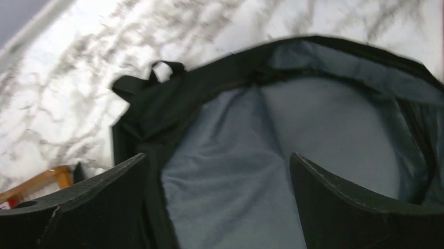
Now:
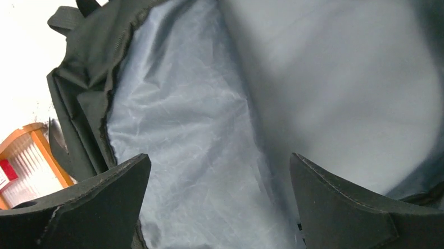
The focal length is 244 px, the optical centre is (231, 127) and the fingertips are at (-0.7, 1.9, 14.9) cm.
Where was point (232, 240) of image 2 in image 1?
out of view
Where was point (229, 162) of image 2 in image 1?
[270, 203]
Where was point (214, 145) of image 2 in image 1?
[257, 191]
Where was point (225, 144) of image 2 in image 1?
[267, 190]
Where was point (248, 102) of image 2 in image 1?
[284, 161]
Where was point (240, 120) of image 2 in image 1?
[279, 173]
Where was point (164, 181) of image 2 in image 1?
[209, 219]
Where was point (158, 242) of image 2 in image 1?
out of view
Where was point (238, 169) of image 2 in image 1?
[278, 208]
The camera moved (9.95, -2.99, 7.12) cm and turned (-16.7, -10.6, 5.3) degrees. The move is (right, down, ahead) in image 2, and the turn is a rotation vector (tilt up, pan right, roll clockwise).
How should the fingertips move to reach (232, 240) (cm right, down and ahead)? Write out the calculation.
Same point in image 1: out of view, so can't triangulate
Estimated depth ≈ 20.6 cm
Right of the camera = (x − centre x) × depth ÷ focal length = (232 − 231) × 20.6 ÷ 244 = 0.1 cm
Down from the camera = (y − centre y) × depth ÷ focal length = (240 − 127) × 20.6 ÷ 244 = 9.5 cm
Offset = (right, down, depth) − fingertips = (0.1, 9.5, 20.6) − (-0.7, 1.9, 14.9) = (0.8, 7.6, 5.7) cm
Between the fingers? no
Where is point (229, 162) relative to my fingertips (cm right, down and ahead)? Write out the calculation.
Same point in image 1: (270, 203)
Lens distortion: small
With the camera's turn undone = (270, 203) rotated by (16.7, 10.6, -5.3) degrees = (319, 125)
Parallax in x = 319 − 229 = 90 px
Pixels from centre = 319 − 231 = 88 px
Depth = (focal length × move right − pixels from centre × move ahead) ÷ parallax = (244 × 9.95 − 88 × 7.12) ÷ 90 = (2427.8 − 626.56) ÷ 90 = 1801.24 ÷ 90 = 20.0 cm
Right of the camera = (x − centre x) × depth ÷ focal length = (229 − 231) × 20.0 ÷ 244 = -0.2 cm
Down from the camera = (y − centre y) × depth ÷ focal length = (162 − 127) × 20.0 ÷ 244 = 2.9 cm
Offset = (right, down, depth) − fingertips = (-0.2, 2.9, 20.0) − (-0.7, 1.9, 14.9) = (0.5, 1.0, 5.1) cm
Between the fingers? no
